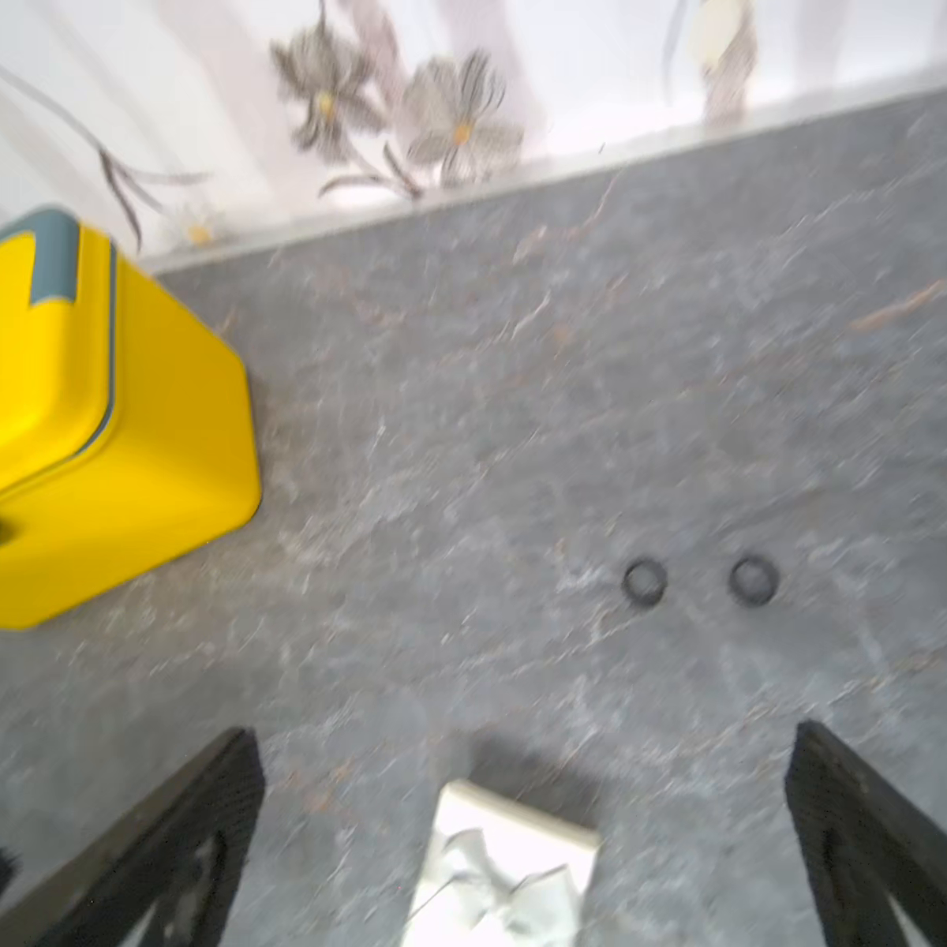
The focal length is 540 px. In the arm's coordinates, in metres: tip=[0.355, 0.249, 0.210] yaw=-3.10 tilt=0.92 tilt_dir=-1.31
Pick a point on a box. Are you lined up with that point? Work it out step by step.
Box: at (508, 861)
Going straight down, the gripper lands at: (622, 737)
Error right in the picture ≈ -0.049 m
Error up in the picture ≈ -0.045 m
Picture right, in the arm's axes = (cos(yaw), sin(yaw)) = (cos(-3.10), sin(-3.10)) = (-0.999, -0.042)
Picture up, in the arm's axes = (-sin(yaw), cos(yaw)) = (0.042, -0.999)
Move = error right * picture right + error up * picture up = -0.049 * (-0.999, -0.042) + (-0.045) * (0.042, -0.999) = (0.047, 0.047) m
New position = tip + move = (0.355, 0.249) + (0.047, 0.047) = (0.402, 0.296) m
Distance to move = sqrt(0.047^2 + 0.047^2) = 0.066 m
Lined up (within 0.02 m)? 0.066 >= 0.02, so no
